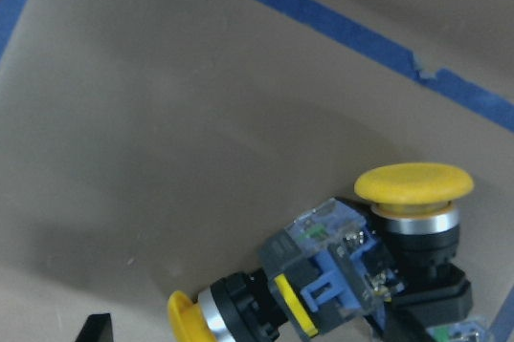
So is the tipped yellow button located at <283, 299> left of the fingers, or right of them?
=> right
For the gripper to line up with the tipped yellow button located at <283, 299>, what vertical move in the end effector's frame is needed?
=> up 1.3 cm
